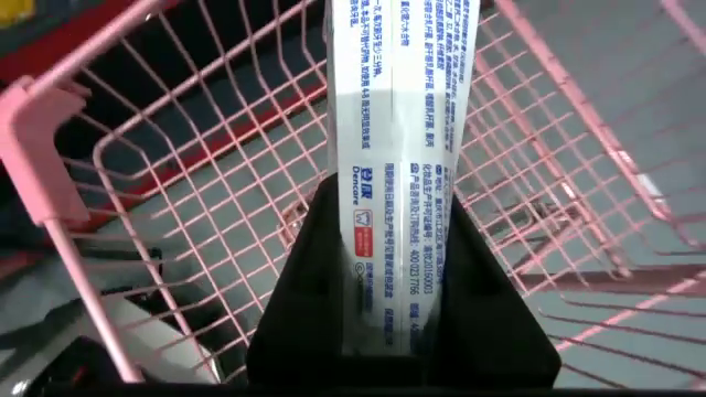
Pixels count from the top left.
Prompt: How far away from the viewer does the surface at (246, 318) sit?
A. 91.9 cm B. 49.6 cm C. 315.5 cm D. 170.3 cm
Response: A

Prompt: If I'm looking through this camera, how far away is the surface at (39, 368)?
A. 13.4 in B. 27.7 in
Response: B

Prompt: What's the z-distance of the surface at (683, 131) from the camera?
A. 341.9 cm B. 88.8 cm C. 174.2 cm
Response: B

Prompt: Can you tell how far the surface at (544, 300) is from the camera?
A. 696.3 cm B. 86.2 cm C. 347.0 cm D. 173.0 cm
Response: B

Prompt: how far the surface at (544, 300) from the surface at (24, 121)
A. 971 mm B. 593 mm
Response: A

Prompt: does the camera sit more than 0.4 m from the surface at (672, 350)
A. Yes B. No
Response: A

